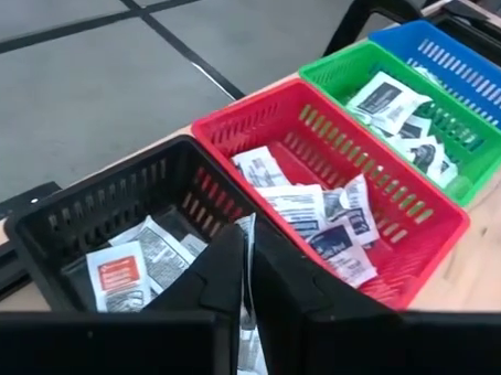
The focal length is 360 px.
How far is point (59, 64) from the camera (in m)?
1.606
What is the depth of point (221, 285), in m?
0.067
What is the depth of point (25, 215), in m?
0.165
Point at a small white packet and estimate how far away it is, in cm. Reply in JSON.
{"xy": [334, 243], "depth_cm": 22.7}
